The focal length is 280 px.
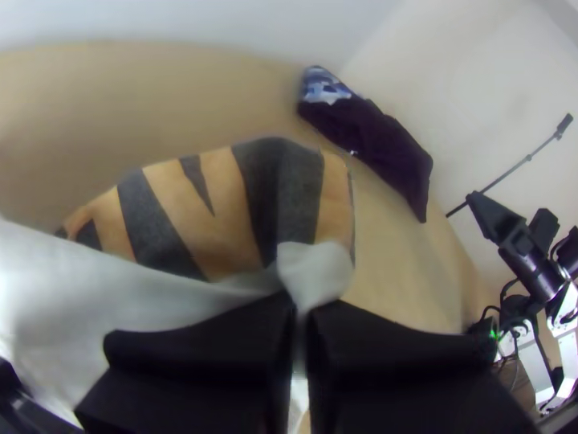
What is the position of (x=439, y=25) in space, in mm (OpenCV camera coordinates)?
(644, -841, 860)

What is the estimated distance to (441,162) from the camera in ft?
4.933

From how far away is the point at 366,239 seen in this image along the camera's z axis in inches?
14.00

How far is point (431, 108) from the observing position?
4.190ft

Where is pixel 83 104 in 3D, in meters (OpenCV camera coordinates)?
(-0.215, -0.118, 0.214)

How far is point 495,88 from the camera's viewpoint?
1133 mm

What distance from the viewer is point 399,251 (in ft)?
1.283

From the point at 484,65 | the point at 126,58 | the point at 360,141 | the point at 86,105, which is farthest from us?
the point at 484,65

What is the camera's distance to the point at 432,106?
4.173 ft

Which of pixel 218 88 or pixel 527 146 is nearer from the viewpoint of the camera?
pixel 218 88

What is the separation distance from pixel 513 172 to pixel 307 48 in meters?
1.319

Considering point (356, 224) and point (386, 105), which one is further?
point (386, 105)

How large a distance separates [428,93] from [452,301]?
118.8 cm

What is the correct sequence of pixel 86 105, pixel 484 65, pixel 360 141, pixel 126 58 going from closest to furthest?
pixel 86 105 → pixel 126 58 → pixel 360 141 → pixel 484 65

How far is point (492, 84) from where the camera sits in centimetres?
112.4

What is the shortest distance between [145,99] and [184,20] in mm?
365

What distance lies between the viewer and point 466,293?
0.472m

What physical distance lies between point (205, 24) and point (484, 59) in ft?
4.788

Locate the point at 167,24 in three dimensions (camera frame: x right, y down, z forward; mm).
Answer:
(-267, -418, 453)

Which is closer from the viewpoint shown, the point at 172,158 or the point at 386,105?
the point at 172,158

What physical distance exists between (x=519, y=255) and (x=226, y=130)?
1.308ft

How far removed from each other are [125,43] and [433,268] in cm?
62.1

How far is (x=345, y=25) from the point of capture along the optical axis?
73.7 centimetres
